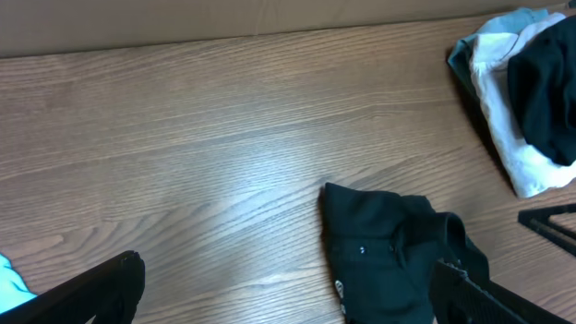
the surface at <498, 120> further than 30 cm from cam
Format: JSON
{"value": true}
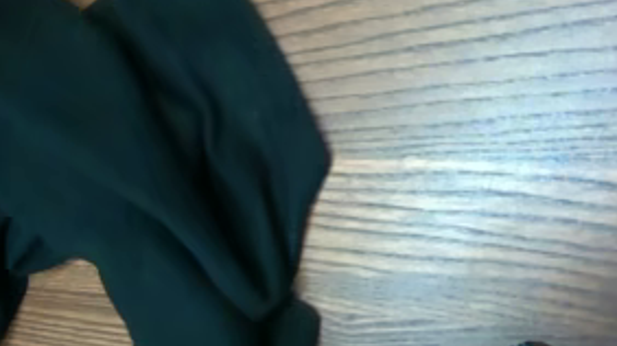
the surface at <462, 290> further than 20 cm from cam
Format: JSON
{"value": true}
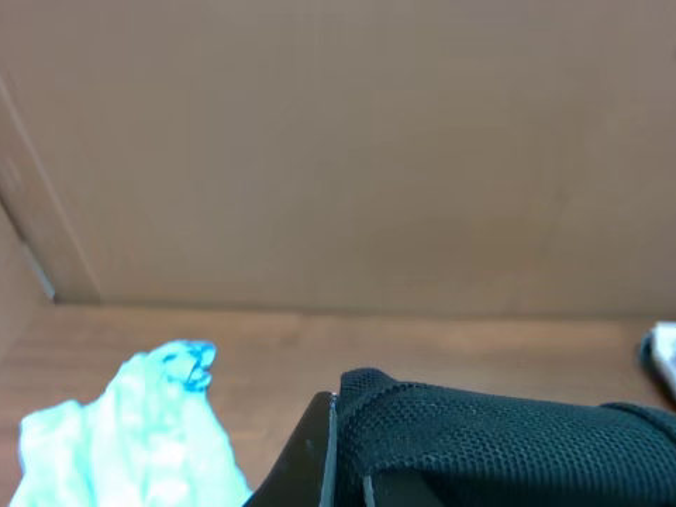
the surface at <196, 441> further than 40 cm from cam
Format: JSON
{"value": true}
